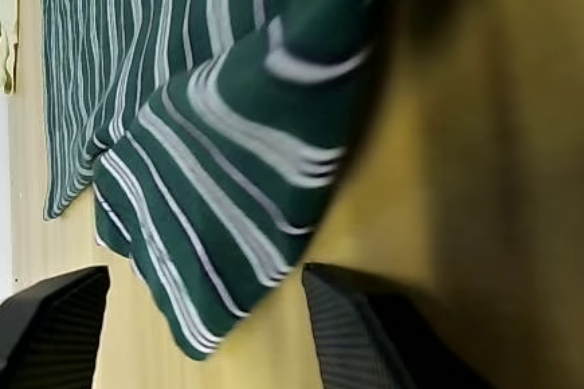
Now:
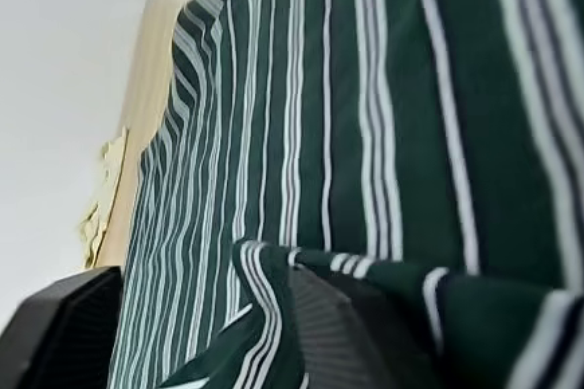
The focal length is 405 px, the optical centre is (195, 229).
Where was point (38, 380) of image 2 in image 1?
on the gripper
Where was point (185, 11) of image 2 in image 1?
out of view
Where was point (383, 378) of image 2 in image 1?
on the gripper
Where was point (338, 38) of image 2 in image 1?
out of view
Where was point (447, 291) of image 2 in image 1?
on the gripper
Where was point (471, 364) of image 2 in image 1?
on the gripper
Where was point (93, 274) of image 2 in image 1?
on the gripper
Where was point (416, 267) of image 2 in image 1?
on the gripper
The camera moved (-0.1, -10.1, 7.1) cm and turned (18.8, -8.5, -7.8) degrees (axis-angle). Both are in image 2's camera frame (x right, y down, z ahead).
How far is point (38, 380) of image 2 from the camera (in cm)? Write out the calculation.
Match in image 1: it moves with the camera, so can't triangulate
Depth by eye ≈ 6.1 cm
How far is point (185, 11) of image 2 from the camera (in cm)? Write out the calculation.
Match in image 1: out of view, so can't triangulate
Depth by eye ≈ 32.5 cm
